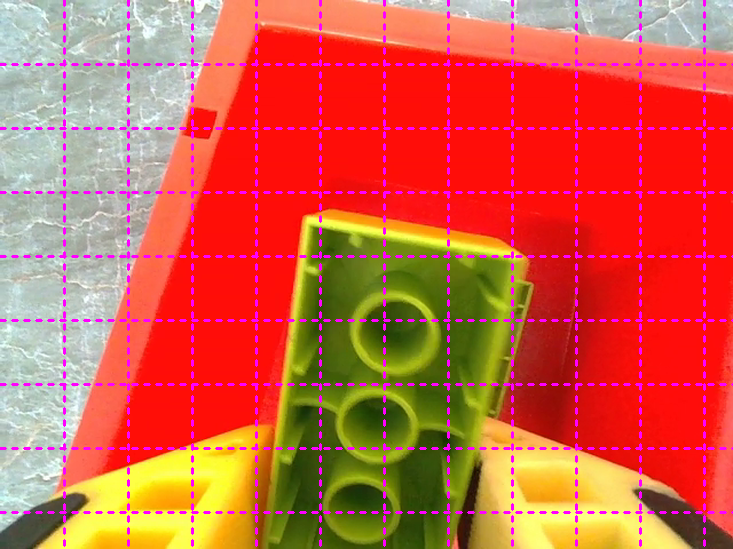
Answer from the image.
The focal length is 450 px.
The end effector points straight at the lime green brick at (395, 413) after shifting 0 cm right and 2 cm up.
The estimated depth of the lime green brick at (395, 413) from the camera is 8 cm.
